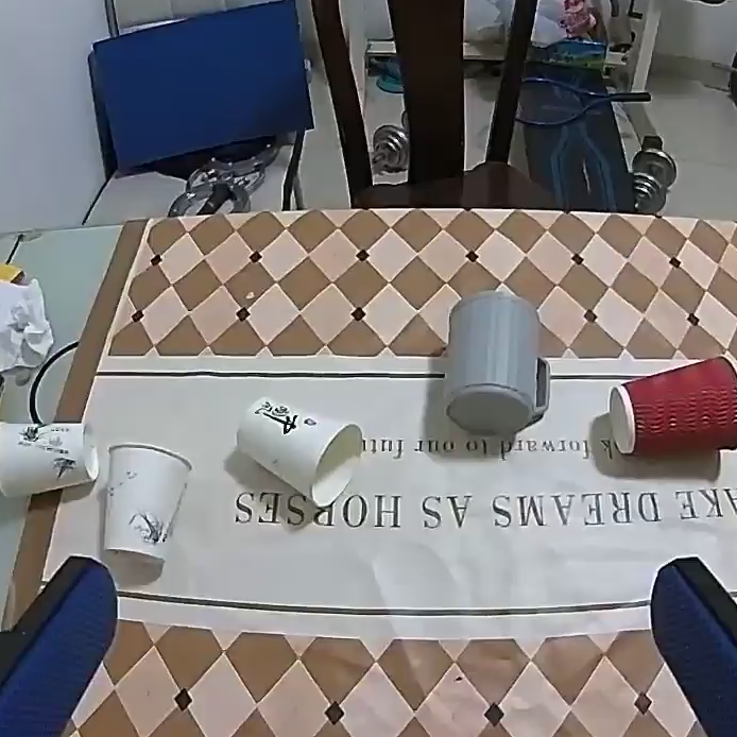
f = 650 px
Q1. Estimate the white paper cup near (312, 453)'s real width, not how big it looks in the image.
A1. 0.060 m

Q2. Range to the grey mug?
A2. 0.526 m

Q3. longest dimension the white paper cup near (312, 453)
A3. 0.104 m

Q4. What depth would a depth sensor at the camera report for the red ribbed paper cup near (690, 410)?
A4. 0.503 m

